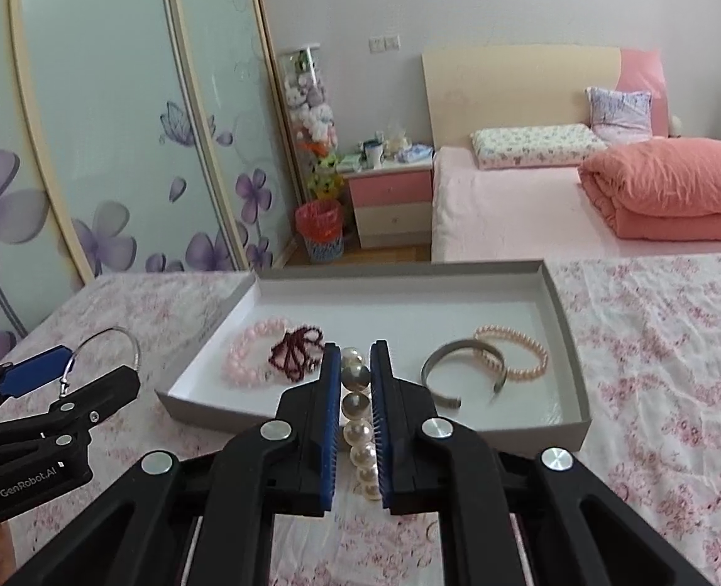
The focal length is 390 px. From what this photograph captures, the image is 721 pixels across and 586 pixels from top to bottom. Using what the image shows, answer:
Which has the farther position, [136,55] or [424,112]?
[424,112]

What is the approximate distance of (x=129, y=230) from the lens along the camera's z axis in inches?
44.10

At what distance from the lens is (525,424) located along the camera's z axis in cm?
24.5

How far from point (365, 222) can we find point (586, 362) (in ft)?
6.142

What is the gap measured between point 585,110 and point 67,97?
2373mm

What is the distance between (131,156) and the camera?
3.609 ft

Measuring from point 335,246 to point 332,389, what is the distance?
2.025 m

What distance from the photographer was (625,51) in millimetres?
1485

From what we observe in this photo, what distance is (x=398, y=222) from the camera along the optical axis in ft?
6.709

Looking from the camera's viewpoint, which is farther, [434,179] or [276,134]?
[276,134]

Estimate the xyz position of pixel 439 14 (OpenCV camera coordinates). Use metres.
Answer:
(0.444, -1.506, 1.690)

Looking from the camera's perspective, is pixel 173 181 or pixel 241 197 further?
pixel 241 197

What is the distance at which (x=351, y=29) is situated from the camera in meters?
1.828

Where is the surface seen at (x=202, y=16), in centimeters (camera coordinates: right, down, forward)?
(-72.9, -124.1, 132.7)

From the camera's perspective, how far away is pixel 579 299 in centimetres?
34.8

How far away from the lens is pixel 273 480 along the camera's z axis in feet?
0.222

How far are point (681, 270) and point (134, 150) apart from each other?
1.468 meters
